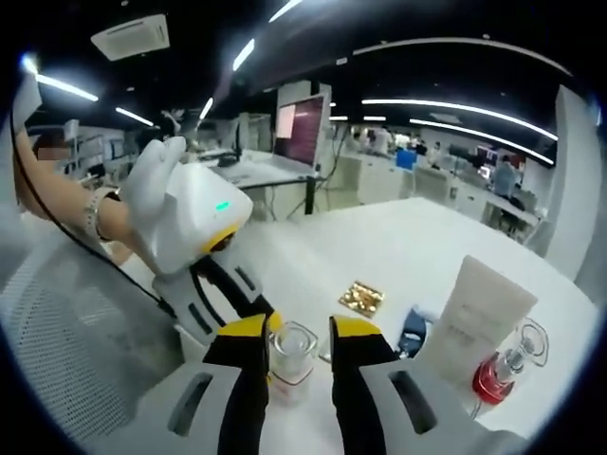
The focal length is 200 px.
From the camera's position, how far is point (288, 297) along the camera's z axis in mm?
316

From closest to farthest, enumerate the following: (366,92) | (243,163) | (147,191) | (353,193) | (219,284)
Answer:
(147,191), (219,284), (243,163), (353,193), (366,92)

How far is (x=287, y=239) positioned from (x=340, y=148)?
3.500m

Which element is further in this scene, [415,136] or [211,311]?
[415,136]

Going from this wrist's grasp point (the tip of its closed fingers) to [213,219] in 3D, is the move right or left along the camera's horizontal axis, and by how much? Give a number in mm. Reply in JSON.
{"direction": "left", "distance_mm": 58}

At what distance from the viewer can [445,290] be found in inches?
12.43

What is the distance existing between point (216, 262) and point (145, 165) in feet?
0.337

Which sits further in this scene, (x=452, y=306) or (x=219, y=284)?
(x=219, y=284)

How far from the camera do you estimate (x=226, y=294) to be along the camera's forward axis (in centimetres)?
17.2

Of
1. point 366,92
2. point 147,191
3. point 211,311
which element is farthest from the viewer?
point 366,92

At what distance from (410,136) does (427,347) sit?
5454mm

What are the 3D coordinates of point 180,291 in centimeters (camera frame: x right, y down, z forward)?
(-8.8, 4.6, 12.4)

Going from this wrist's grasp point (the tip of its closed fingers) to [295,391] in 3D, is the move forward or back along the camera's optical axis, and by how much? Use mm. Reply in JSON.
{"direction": "forward", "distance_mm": 43}

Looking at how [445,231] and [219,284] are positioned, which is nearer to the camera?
[219,284]

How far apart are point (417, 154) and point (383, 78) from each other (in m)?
2.374

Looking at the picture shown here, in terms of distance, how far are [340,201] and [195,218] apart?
3191 mm

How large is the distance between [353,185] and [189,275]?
11.523ft

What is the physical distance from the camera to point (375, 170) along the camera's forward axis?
8.742 feet

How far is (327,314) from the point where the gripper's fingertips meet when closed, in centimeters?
17.6

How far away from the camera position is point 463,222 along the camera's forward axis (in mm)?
678

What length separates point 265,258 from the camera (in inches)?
16.38

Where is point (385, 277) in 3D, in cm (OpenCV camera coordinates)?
(16.9, 9.6, 36.5)

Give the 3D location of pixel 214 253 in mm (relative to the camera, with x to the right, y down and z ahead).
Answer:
(-72, 21, 160)

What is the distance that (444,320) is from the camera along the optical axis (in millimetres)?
97

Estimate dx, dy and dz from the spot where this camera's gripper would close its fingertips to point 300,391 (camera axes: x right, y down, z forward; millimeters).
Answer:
(-11, 126, 42)

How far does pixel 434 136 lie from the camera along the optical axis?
384.1cm

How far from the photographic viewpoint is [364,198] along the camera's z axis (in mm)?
2956
